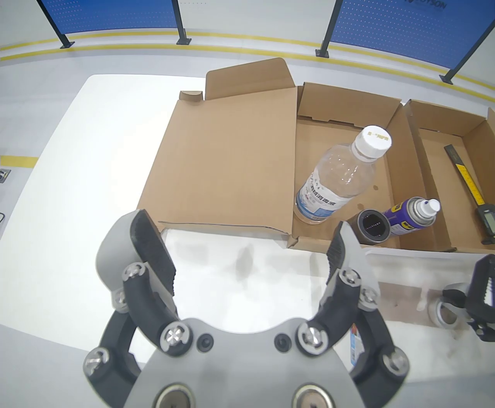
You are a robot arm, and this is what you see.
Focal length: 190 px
Compared to 0.02 m, is the blue spray can at (408, 216) wider? Format: JSON
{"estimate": true}
How far from the blue spray can at (408, 216) is the short black cylinder at (372, 225), in metres? Format: JSON
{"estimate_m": 0.045}
What is the distance between the camera and the blue spray can at (408, 216), in metres? Format: JSON
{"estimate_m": 0.241}
